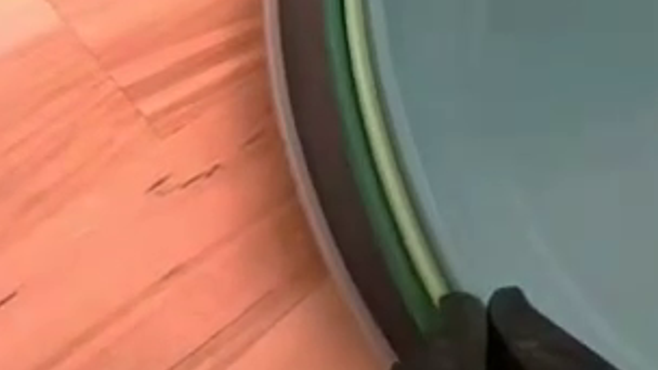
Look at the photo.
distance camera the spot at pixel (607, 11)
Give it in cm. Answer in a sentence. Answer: The distance from the camera to the spot at pixel (607, 11) is 16.5 cm.
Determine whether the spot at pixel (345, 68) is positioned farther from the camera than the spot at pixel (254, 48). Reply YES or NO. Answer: NO
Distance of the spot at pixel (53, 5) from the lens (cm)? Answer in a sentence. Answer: Measured from the camera, the spot at pixel (53, 5) is 14.6 cm away.
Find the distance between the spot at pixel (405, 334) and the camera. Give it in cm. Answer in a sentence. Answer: From the lens, the spot at pixel (405, 334) is about 12.1 cm away.
